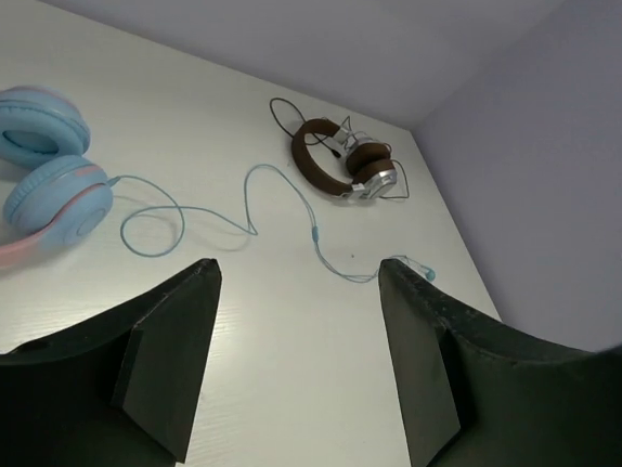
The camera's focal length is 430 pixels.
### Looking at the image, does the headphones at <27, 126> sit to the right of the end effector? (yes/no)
no

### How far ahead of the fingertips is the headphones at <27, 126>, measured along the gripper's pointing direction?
Approximately 21.0 cm.

